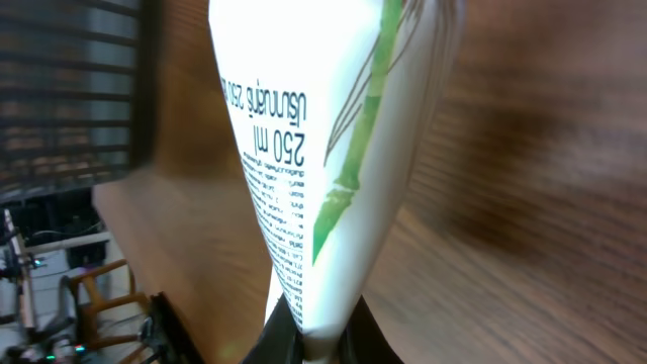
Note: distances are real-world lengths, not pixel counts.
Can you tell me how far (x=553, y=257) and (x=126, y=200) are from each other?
2.248ft

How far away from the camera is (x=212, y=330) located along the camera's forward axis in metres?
0.443

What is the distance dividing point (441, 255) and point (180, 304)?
0.442 m

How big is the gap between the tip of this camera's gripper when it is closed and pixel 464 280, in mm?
148

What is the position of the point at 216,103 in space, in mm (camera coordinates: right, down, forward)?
(-121, -90, 383)

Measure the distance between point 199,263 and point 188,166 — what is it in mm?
135

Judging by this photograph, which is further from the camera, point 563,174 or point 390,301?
point 390,301

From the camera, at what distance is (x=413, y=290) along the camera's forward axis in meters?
0.232

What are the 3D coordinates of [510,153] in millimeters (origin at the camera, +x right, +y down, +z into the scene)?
(107, -15, 183)

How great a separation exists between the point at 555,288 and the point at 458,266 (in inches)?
2.02

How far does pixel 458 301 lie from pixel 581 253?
76 millimetres

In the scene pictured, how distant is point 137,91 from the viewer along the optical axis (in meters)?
0.454

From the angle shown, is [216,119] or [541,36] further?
[216,119]

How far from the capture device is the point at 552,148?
0.558 ft

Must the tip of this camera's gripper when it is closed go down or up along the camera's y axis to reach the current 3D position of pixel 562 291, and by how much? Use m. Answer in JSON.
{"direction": "down", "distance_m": 0.024}

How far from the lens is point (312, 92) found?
5.1cm

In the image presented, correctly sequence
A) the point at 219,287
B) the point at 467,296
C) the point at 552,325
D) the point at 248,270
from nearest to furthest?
the point at 552,325 → the point at 467,296 → the point at 248,270 → the point at 219,287

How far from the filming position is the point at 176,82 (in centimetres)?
44.9

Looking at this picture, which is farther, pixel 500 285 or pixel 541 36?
pixel 500 285

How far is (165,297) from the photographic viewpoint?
0.548 metres

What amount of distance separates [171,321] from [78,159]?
27.8cm

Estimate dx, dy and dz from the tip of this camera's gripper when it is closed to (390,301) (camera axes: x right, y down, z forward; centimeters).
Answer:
(5.3, 5.6, 15.1)

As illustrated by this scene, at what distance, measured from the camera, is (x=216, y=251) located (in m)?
0.416

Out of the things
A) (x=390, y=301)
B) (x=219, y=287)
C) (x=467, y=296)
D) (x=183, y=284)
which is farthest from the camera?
(x=183, y=284)

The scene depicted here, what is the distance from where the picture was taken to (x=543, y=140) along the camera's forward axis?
0.172 m

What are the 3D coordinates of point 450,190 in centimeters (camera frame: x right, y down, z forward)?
(8.3, 0.6, 20.8)

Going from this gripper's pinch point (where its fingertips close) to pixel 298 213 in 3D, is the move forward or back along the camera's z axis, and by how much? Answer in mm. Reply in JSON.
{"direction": "back", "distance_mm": 36}
